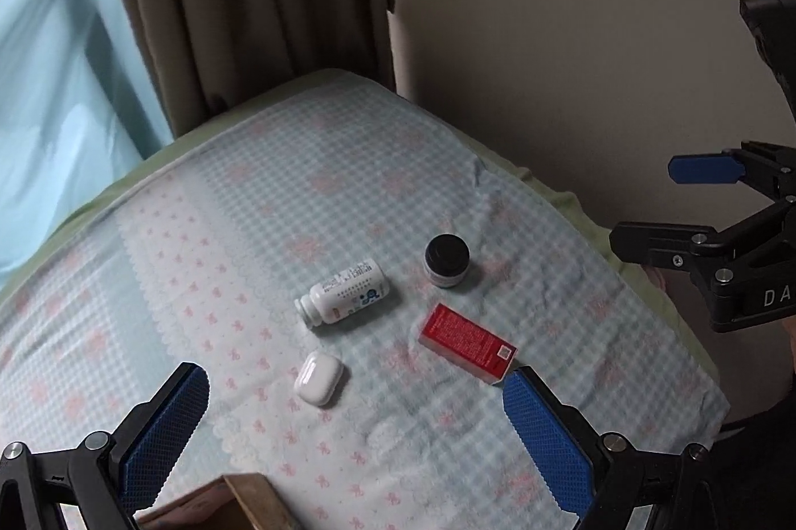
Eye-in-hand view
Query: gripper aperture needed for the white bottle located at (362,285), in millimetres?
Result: 49mm
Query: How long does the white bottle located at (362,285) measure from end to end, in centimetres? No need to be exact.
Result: 11cm
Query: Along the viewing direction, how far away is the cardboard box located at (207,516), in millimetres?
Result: 298mm
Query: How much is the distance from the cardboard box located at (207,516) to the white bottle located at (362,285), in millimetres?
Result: 330mm
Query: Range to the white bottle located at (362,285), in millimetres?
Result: 406mm
